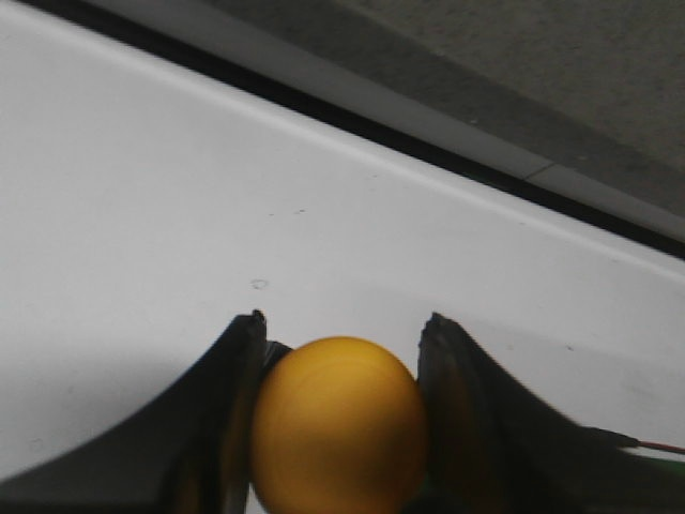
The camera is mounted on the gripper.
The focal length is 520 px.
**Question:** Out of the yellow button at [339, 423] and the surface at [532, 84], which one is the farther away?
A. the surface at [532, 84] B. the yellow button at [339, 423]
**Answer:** A.

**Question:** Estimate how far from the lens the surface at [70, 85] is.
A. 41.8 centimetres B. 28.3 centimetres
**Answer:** B.

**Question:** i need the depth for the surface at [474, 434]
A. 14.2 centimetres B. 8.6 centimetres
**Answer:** B.

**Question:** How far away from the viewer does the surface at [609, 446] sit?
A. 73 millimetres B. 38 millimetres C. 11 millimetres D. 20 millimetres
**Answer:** A.

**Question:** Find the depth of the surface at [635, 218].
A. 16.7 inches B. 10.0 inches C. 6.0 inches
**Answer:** A.

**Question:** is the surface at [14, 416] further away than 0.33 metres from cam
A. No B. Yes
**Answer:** A.

